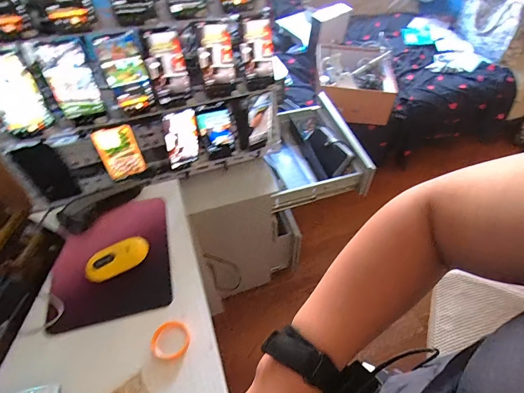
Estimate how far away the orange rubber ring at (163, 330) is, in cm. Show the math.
Endpoints: (150, 341), (190, 341)
Physical span ≈ 6.4 cm
Apparent span = 190 − 150 = 40 px
Focal length ≈ 340 px
Distance from the camera = focal length × physical span / apparent span = 340 × 6.4 / 40 = 54.4 cm
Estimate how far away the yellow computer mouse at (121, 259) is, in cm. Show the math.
Endpoints: (84, 274), (149, 244)
Physical span ≈ 12.7 cm
Apparent span = √((149 − 84)² + (274 − 244)²) = 72 px
Distance from the camera = focal length × physical span / apparent span = 340 × 12.7 / 72 = 60.0 cm
